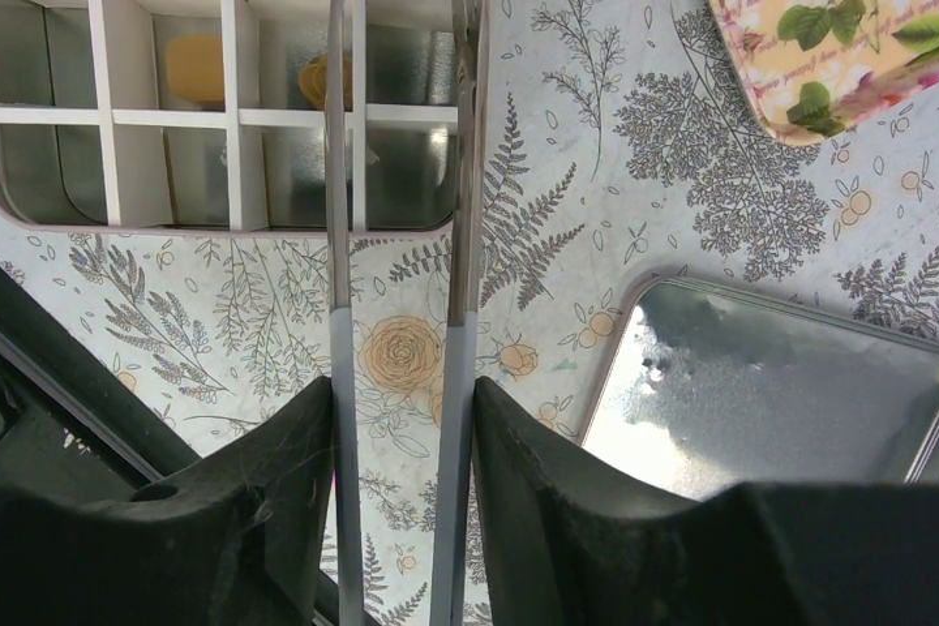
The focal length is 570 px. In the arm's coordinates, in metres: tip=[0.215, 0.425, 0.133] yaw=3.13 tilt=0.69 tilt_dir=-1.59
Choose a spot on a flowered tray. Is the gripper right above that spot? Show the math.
Flowered tray: at (836, 58)
Going straight down, the gripper lands at: (403, 308)
Error right in the picture ≈ 0.193 m
Error up in the picture ≈ 0.113 m
Picture right, in the arm's axes = (cos(yaw), sin(yaw)) = (cos(3.13), sin(3.13)) = (-1.000, 0.012)
Picture up, in the arm's axes = (-sin(yaw), cos(yaw)) = (-0.012, -1.000)
Move = error right × picture right + error up × picture up = 0.193 × (-1.000, 0.012) + 0.113 × (-0.012, -1.000) = (-0.194, -0.111) m
Target = tip + move = (0.215, 0.425) + (-0.194, -0.111) = (0.021, 0.314) m
Length of the move = √((-0.194)² + (-0.111)²) = 0.224 m
Lined up (within 0.02 m)? 0.224 ≥ 0.02, so no
